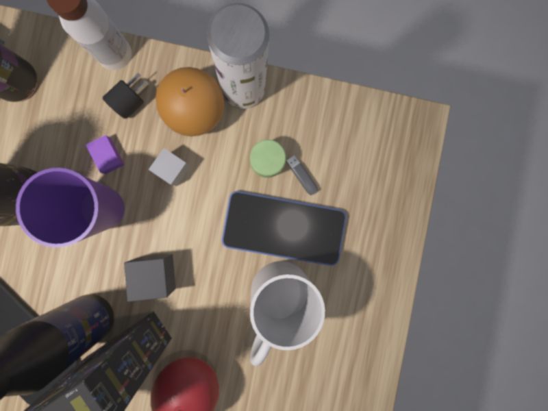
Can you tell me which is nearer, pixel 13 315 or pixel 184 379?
pixel 184 379

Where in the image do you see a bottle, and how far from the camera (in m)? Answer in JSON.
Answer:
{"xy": [93, 31], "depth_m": 0.337}

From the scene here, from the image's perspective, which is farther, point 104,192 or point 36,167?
point 36,167

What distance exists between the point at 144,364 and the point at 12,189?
218 millimetres

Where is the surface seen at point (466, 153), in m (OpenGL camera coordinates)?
(0.652, 0.177, -1.166)

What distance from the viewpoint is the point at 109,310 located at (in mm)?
401

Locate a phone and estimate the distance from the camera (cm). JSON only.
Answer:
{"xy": [283, 228], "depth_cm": 41.5}

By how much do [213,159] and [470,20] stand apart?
1.206 meters

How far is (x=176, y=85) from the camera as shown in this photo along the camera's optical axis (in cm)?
35.2

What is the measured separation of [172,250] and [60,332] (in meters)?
0.140

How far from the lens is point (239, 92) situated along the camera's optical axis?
360 millimetres

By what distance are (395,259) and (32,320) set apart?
1.281ft

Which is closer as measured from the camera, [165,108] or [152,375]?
[165,108]

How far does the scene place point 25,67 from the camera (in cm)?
38.6

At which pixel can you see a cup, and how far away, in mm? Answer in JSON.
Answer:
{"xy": [66, 207], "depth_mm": 379}

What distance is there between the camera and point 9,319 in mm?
396

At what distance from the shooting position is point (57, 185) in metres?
0.349

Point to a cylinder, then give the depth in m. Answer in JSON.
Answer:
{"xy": [267, 158], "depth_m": 0.392}

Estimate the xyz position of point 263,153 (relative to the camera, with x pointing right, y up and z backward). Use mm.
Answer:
(-12, 60, -392)

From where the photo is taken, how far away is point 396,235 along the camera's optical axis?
43.1cm

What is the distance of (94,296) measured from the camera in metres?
0.402
